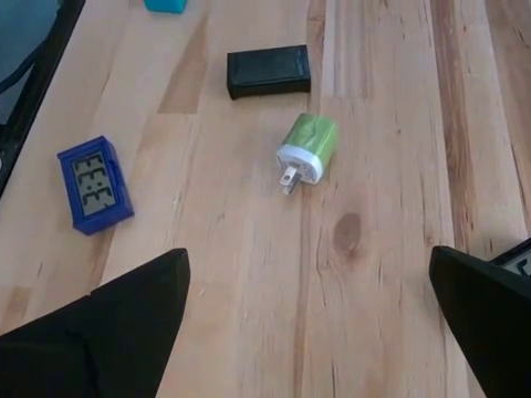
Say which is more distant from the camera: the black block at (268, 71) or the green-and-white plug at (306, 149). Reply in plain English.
Checking the black block at (268, 71) against the green-and-white plug at (306, 149), the farther from the camera turns out to be the black block.
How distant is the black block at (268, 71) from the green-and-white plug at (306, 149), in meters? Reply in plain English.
The straight-line distance between the green-and-white plug at (306, 149) and the black block at (268, 71) is 0.084 meters.
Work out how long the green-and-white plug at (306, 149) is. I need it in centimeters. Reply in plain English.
The longest side of the green-and-white plug at (306, 149) is approximately 5.5 centimeters.
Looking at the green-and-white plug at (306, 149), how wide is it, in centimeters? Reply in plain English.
The real width of the green-and-white plug at (306, 149) is roughly 3.2 centimeters.
